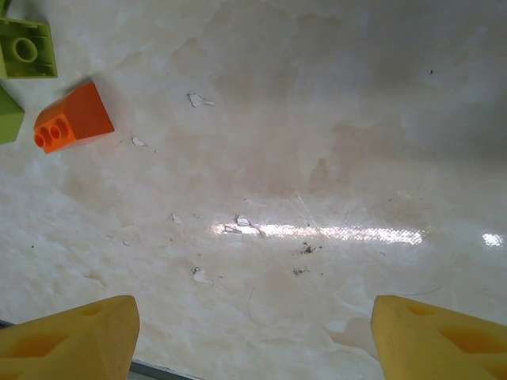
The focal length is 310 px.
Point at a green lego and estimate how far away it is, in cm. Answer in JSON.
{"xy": [28, 47], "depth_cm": 18.5}
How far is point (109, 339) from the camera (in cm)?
7.7
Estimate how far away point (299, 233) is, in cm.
17.2
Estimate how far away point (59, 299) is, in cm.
29.8
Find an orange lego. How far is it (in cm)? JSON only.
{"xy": [74, 119], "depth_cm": 17.5}
